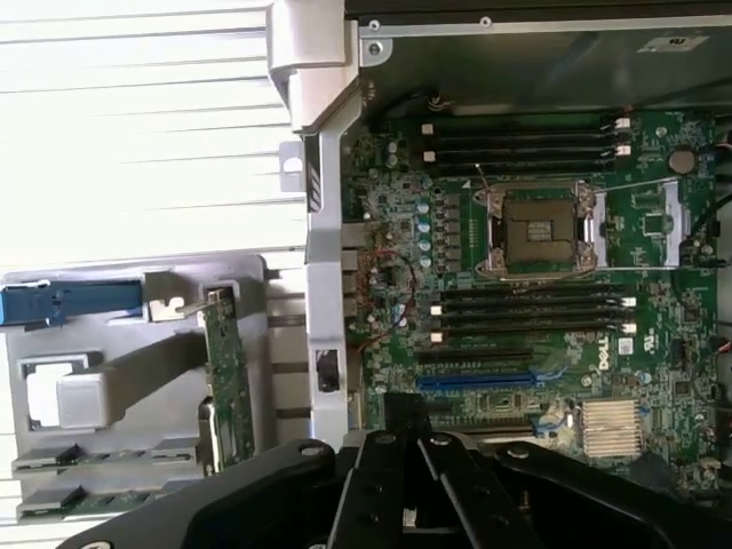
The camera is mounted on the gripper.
Do you have the green motherboard in sight?
yes

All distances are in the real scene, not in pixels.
What is the distance between pixel (299, 381) and pixel (687, 148), measured point to point?
14.4 inches

